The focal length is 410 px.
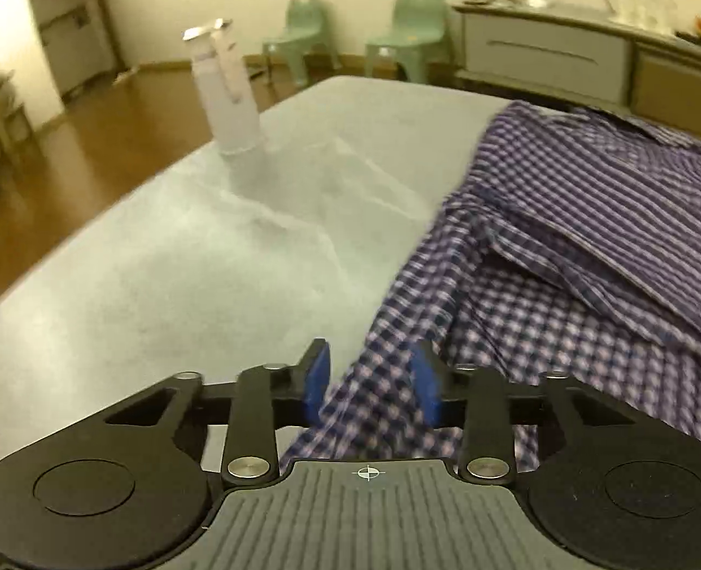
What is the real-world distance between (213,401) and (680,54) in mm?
1503

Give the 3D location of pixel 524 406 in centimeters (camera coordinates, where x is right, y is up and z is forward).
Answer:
(4.0, -2.8, 8.4)

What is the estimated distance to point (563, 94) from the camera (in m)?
1.212

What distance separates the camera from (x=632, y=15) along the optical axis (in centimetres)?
94.2

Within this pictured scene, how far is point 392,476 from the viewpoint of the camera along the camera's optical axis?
61mm

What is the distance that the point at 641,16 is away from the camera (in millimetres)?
912

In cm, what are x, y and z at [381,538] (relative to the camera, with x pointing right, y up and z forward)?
(0.4, -3.6, 5.0)

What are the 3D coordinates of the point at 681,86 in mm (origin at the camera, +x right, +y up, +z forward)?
(972, 588, 786)

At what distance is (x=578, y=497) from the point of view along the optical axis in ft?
0.164

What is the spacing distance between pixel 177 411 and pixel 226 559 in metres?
0.038

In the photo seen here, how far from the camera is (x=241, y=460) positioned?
0.209ft

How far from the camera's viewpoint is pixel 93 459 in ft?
0.189

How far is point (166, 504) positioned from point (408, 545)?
37mm

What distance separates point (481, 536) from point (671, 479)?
0.118 feet

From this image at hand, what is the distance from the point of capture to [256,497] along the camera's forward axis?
0.188ft

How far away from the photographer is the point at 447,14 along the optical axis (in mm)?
1526

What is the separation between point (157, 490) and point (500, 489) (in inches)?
2.16
